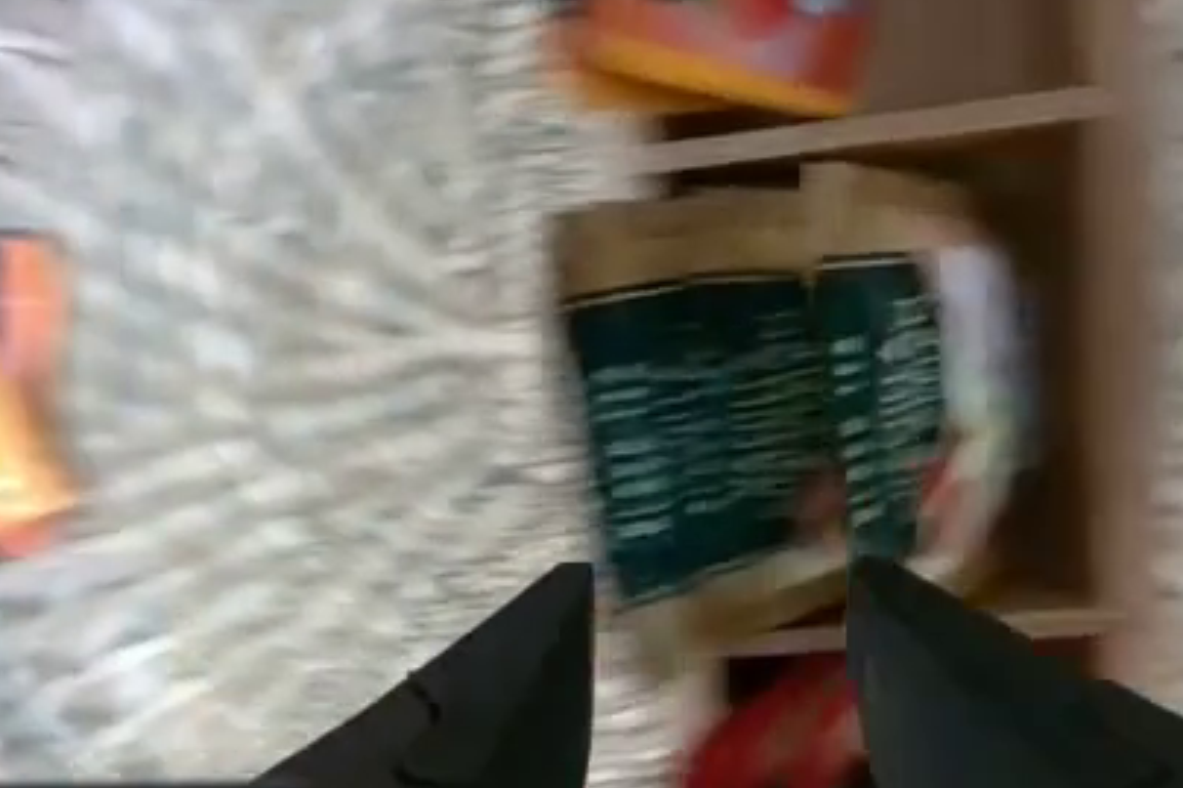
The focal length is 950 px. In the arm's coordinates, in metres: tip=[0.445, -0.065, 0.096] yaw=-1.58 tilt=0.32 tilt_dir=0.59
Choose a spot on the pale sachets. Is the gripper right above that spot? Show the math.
Pale sachets: pixel (721, 420)
Going straight down, the gripper lands at: (749, 555)
Error right in the image ≈ -0.004 m
Error up in the image ≈ 0.020 m
Image right, in the arm's axes = (cos(yaw), sin(yaw)) = (cos(-1.58), sin(-1.58)) = (-0.009, -1.000)
Image up, in the arm's axes = (-sin(yaw), cos(yaw)) = (1.000, -0.009)
Move = error right × image right + error up × image up = -0.004 × (-0.009, -1.000) + 0.020 × (1.000, -0.009) = (0.020, 0.004) m
Goal = tip + move = (0.445, -0.065) + (0.020, 0.004) = (0.465, -0.061) m
Distance to move = √(0.020² + 0.004²) = 0.02040 m
Lined up (within 0.02 m)? 0.02040 ≥ 0.02, so no
